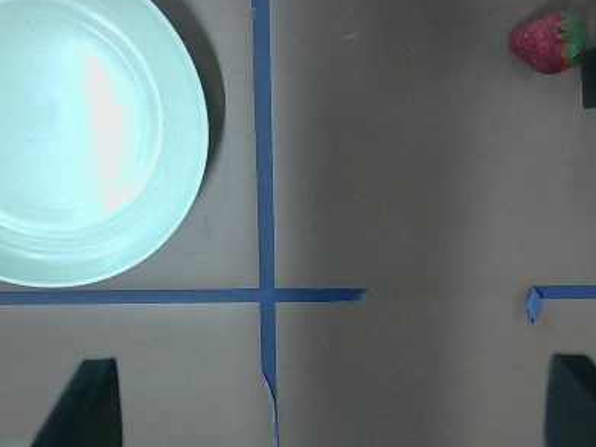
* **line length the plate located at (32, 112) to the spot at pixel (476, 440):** 36.6 centimeters
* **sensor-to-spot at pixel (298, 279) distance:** 45.8 centimeters
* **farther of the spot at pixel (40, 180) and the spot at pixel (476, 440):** the spot at pixel (476, 440)
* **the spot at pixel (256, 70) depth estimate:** 40.6 centimeters
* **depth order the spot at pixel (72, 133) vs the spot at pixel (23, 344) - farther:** the spot at pixel (23, 344)
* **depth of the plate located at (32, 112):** 40.9 centimeters
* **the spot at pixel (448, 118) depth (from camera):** 41.7 centimeters
